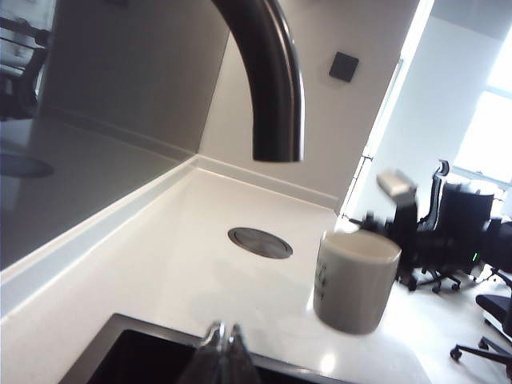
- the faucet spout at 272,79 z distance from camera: 15cm
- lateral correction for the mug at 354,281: right
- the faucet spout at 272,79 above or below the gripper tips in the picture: above
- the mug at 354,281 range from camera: 37cm
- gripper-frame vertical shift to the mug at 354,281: 18cm down
